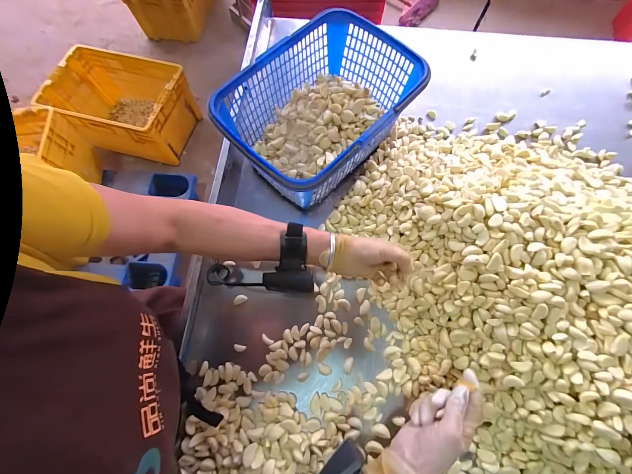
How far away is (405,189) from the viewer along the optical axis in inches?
20.46

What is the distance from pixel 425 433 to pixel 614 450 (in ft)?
0.839

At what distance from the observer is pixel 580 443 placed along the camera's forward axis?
381 millimetres

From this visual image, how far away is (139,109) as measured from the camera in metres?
1.659

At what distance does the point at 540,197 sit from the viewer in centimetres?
44.6

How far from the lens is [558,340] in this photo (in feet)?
1.285

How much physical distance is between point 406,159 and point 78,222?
0.519 m

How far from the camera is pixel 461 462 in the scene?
1.419 ft

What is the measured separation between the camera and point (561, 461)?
0.402m

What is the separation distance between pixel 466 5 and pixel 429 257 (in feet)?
8.133

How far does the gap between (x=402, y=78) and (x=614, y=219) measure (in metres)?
0.403

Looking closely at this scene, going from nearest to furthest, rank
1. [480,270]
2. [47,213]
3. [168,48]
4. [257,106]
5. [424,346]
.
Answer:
1. [47,213]
2. [480,270]
3. [424,346]
4. [257,106]
5. [168,48]

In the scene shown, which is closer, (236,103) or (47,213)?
(47,213)

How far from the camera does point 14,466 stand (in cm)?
15.5

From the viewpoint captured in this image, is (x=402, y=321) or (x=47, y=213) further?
(x=402, y=321)

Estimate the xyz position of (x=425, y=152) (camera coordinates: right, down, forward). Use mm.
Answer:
(226, -175, 582)

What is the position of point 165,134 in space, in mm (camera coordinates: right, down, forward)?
(-748, -510, 1404)

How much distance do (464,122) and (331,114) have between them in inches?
12.43

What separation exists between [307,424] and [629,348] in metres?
0.454

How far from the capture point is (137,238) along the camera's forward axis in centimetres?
30.9

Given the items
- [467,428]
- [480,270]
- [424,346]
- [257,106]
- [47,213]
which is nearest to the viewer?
[47,213]

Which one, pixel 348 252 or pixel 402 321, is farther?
pixel 402 321

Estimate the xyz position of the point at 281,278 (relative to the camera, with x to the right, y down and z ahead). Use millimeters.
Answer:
(-48, 57, 393)
